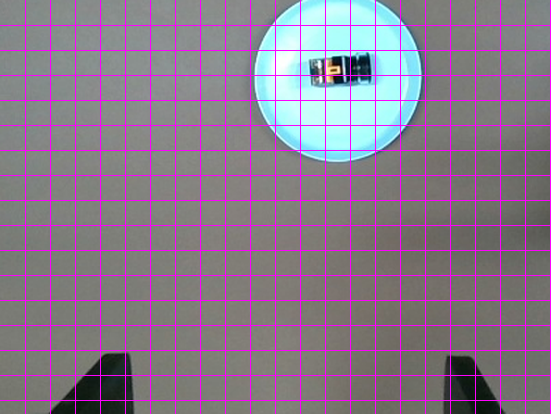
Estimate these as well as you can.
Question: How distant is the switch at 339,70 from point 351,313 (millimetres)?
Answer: about 294 mm

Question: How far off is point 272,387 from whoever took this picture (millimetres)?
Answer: about 689 mm

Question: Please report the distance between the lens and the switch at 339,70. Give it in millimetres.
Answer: about 559 mm

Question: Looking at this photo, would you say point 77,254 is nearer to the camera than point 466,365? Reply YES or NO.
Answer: NO

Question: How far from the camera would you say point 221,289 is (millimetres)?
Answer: about 670 mm

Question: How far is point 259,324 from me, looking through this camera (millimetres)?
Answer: about 673 mm

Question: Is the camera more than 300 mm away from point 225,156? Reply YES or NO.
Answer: YES

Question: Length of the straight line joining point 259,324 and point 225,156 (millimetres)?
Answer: about 212 mm

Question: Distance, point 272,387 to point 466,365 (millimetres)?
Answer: about 582 mm

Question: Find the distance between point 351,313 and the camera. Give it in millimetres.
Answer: about 655 mm

